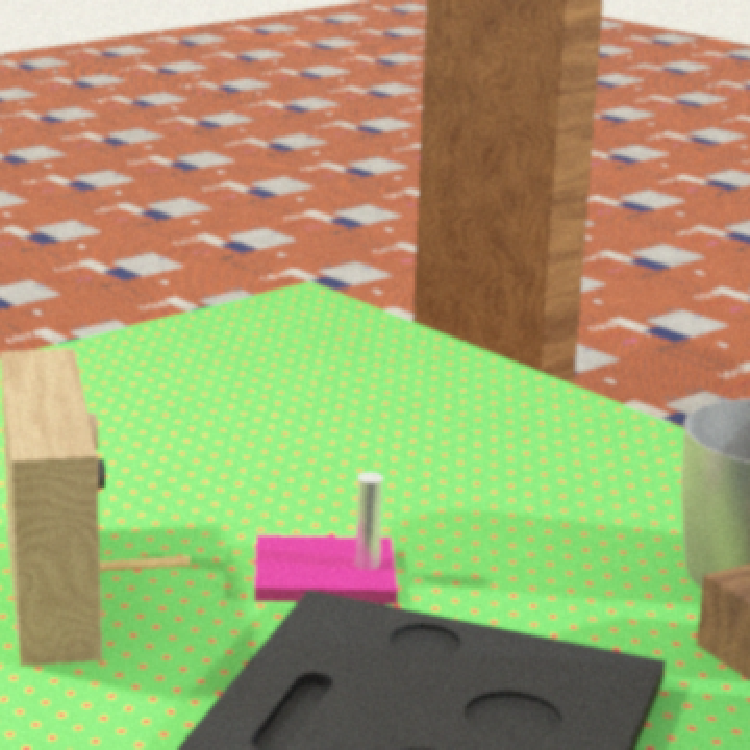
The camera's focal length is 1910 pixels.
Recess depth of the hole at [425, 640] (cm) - 0.3 cm
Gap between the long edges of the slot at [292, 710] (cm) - 1.8 cm
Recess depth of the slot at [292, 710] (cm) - 0.7 cm
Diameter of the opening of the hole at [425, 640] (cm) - 3.5 cm
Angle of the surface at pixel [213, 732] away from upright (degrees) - 90 degrees
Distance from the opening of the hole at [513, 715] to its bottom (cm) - 0.3 cm
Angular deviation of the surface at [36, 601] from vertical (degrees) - 0 degrees
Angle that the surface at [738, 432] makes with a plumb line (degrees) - 2 degrees
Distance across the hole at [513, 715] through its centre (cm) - 4.4 cm
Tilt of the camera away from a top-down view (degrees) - 69 degrees
